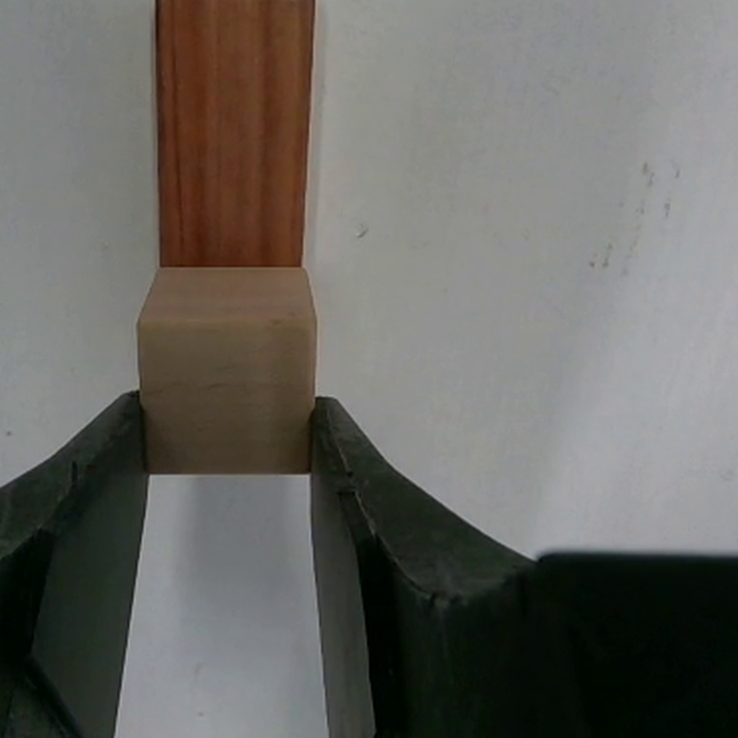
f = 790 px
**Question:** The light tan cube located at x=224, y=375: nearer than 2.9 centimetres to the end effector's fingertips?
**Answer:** yes

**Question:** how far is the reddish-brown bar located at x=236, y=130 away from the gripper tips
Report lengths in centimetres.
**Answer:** 5 centimetres

